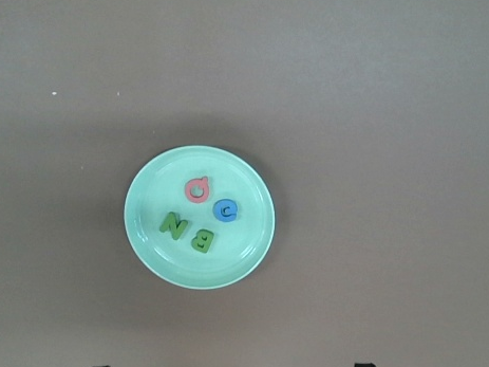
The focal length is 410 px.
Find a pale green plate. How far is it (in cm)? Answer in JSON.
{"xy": [240, 244], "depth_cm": 57.1}
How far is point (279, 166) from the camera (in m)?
0.54
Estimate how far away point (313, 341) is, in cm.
62.4
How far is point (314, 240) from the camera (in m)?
0.57
